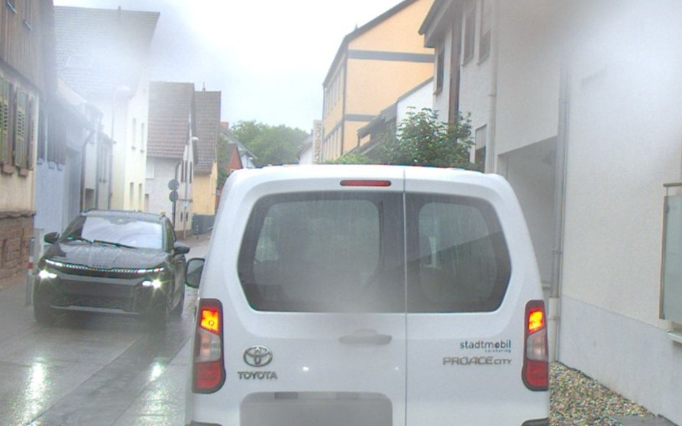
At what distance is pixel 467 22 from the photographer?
25086 mm

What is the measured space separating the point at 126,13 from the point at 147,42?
3737 mm

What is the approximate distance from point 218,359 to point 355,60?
4940cm

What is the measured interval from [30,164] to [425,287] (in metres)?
22.6

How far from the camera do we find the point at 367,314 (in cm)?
544

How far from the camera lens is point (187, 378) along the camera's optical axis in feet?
17.8

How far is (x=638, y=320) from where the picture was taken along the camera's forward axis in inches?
416

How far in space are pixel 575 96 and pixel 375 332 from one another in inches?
344

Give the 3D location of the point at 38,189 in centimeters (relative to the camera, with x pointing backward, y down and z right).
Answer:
(-3110, -58, -766)

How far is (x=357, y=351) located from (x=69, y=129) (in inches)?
1344

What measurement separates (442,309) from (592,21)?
8321 mm

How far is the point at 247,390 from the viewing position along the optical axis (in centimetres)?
544

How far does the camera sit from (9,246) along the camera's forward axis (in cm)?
2423

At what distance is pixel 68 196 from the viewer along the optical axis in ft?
135

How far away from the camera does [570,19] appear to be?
13.7 meters

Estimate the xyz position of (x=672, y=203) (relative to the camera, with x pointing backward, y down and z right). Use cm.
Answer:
(-920, -7, 261)

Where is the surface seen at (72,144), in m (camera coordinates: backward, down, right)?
(-39.54, -2.10, -8.68)

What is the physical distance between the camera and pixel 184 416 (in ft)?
17.4
